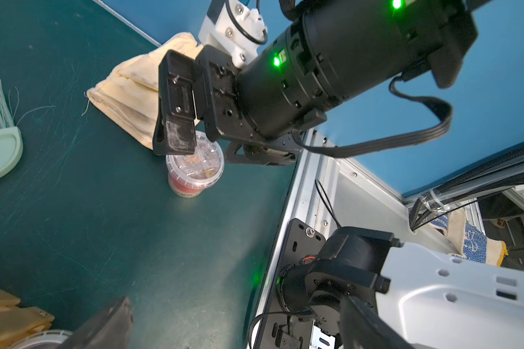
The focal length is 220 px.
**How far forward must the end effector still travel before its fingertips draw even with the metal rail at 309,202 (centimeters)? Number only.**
25.7

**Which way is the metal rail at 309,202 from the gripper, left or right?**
right

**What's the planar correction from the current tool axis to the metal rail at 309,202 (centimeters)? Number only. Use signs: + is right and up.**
(12.9, -11.9)

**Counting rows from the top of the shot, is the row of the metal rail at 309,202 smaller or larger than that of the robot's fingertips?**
smaller

